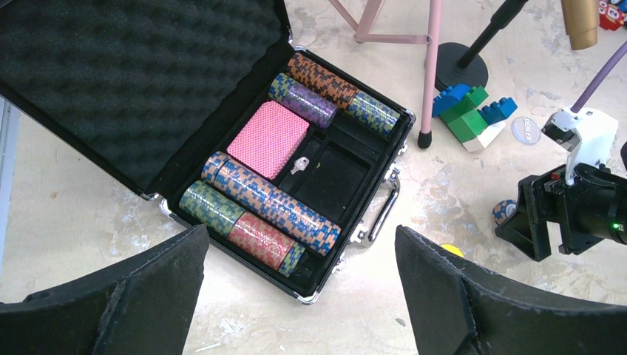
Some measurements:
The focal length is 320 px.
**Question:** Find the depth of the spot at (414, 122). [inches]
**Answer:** The spot at (414, 122) sits about 17.8 inches away.

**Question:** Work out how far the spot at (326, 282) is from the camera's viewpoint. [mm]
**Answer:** Roughly 392 millimeters from the viewpoint.

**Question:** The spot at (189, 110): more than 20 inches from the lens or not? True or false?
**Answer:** False

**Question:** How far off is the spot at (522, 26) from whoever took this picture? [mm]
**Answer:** The spot at (522, 26) sits about 615 millimeters away.

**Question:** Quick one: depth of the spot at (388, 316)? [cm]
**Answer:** Approximately 39.0 centimeters.

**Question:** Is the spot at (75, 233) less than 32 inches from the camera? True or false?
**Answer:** True

